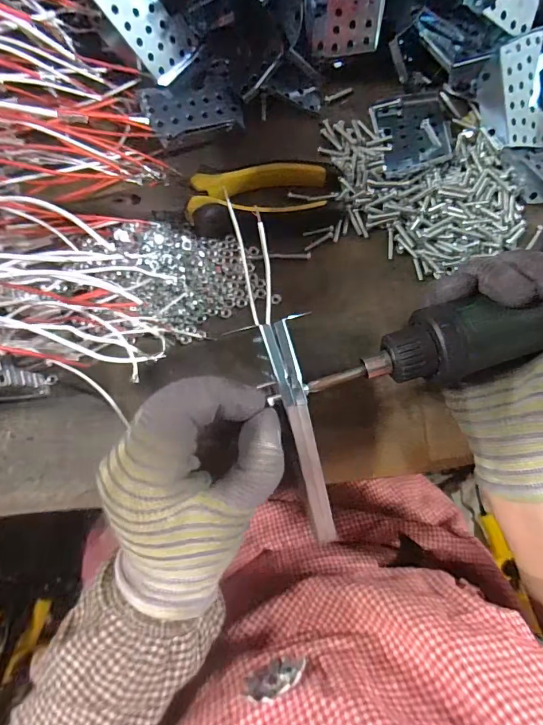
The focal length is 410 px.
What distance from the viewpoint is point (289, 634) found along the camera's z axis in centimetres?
27.6

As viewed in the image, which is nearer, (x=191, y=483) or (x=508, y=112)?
(x=191, y=483)

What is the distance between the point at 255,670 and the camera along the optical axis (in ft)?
0.772

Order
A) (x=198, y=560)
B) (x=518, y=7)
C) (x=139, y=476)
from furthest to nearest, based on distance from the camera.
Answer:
(x=518, y=7)
(x=198, y=560)
(x=139, y=476)

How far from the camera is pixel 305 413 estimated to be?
21.0 cm

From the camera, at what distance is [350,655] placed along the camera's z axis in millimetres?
230

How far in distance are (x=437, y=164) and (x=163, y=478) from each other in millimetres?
261

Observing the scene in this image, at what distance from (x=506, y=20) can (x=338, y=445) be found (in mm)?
288

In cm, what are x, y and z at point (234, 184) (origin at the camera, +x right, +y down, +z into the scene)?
(-2.4, -12.0, 28.1)

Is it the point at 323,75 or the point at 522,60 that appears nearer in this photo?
the point at 522,60

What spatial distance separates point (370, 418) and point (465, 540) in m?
0.187

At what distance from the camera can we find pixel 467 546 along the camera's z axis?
35.8cm

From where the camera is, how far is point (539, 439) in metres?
0.221

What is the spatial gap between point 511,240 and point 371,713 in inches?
11.36

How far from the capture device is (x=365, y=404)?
27.1 centimetres

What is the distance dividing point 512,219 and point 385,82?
0.138m

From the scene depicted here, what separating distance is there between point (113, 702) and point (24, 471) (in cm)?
14.1

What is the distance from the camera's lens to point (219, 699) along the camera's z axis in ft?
0.757

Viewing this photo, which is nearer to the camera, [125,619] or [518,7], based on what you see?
[125,619]

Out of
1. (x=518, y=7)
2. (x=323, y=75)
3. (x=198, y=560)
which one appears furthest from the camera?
(x=323, y=75)

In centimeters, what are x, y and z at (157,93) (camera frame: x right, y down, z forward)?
(-7.7, -18.5, 28.9)

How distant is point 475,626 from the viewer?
217 mm

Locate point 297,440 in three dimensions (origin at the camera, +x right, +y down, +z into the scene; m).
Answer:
(0.014, 0.040, 0.215)
